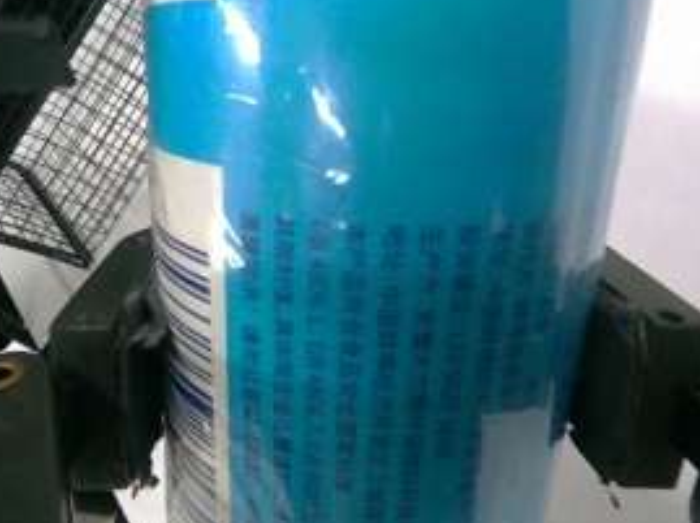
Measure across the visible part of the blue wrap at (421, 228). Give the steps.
Real span ≈ 5.3 cm
Edge pixels: (157, 228), (605, 228)
Apparent span = 605 - 157 = 448 px
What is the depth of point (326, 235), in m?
0.057
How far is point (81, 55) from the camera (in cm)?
42.7
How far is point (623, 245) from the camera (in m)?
0.177
